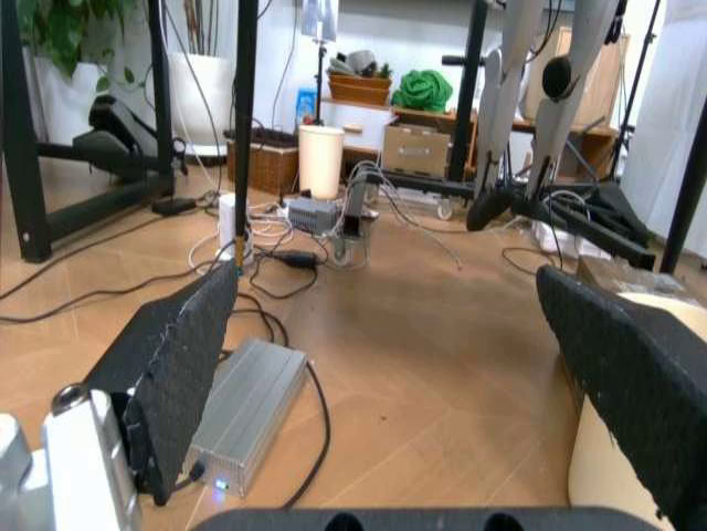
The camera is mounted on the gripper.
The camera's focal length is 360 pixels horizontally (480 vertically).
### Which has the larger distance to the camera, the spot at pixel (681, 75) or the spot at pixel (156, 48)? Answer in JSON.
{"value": "spot at pixel (681, 75)"}

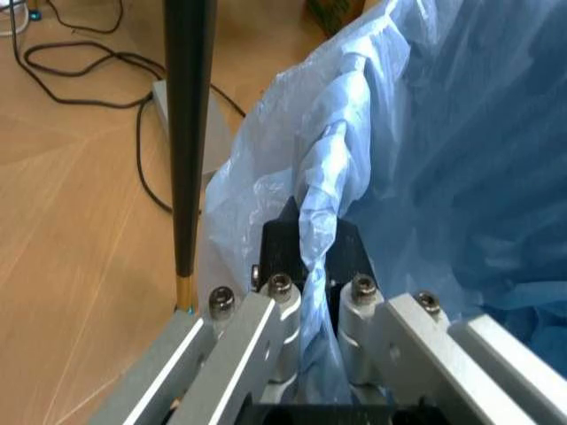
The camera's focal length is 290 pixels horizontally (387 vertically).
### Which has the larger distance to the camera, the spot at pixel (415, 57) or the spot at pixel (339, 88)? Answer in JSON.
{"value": "spot at pixel (415, 57)"}

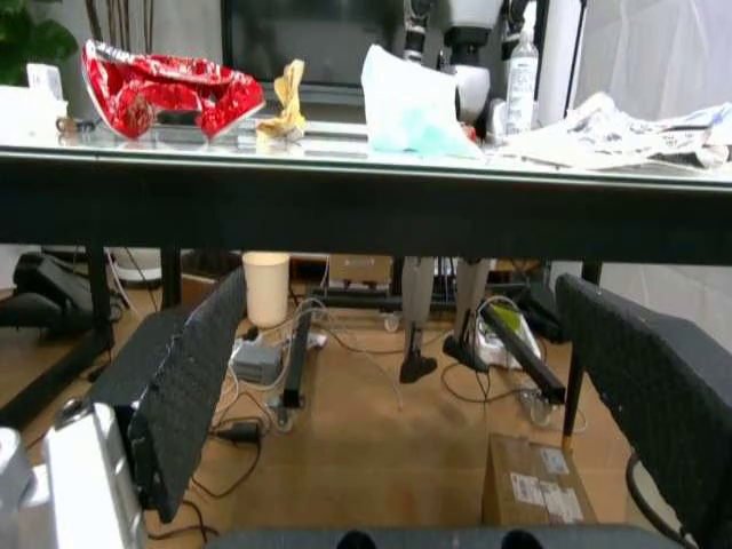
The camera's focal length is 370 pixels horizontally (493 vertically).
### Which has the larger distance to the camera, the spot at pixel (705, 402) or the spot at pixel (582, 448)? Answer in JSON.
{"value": "spot at pixel (582, 448)"}

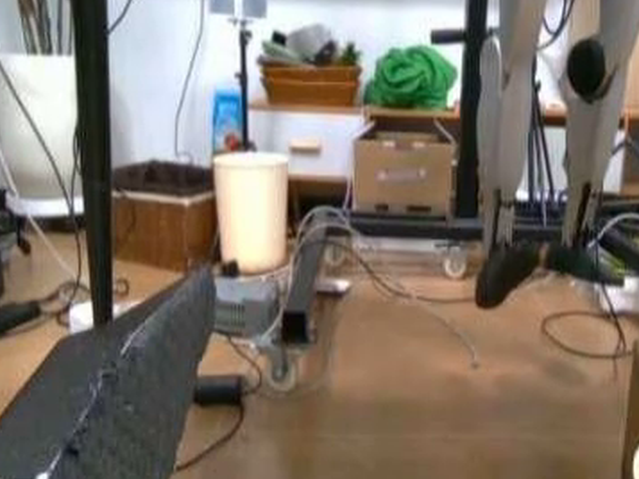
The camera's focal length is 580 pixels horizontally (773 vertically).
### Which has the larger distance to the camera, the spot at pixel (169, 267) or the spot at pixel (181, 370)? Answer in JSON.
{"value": "spot at pixel (169, 267)"}

